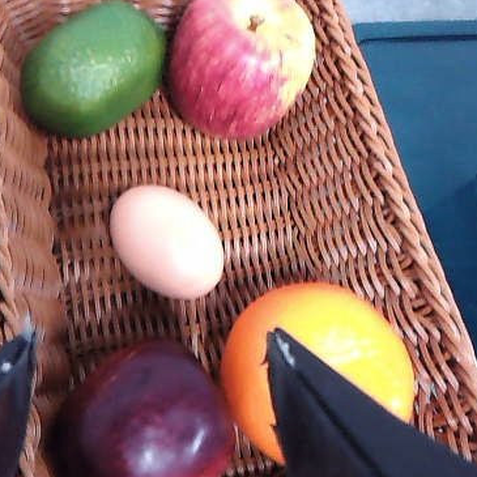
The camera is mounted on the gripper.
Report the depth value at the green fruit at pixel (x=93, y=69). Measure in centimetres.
The camera is 27.0 centimetres from the green fruit at pixel (x=93, y=69).
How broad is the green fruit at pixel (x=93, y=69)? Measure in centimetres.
I'd say 5.1 centimetres.
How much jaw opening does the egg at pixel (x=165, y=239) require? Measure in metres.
Probably around 0.060 metres.
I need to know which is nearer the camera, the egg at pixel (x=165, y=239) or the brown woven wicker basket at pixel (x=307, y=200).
The egg is nearer.
